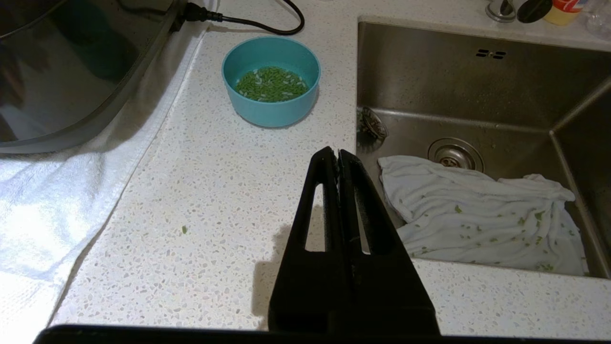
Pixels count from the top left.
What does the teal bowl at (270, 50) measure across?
Around 10.6 cm.
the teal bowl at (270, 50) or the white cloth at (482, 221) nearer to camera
The teal bowl.
